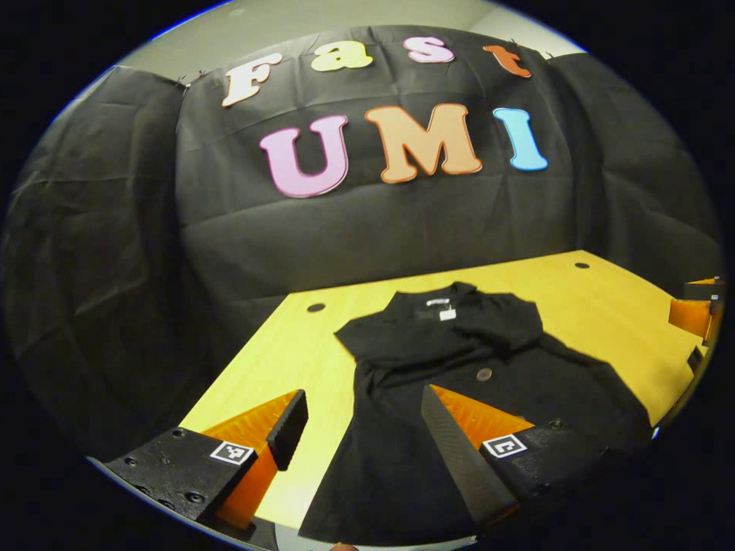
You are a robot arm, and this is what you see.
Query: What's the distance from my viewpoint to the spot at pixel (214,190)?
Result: 68.8cm
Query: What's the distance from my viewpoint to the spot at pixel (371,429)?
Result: 22.5cm
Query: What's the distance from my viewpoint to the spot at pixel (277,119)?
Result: 61.4cm
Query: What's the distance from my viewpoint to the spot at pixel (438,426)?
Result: 9.9cm
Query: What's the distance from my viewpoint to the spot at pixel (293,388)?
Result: 32.3cm
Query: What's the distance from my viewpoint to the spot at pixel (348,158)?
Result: 64.7cm
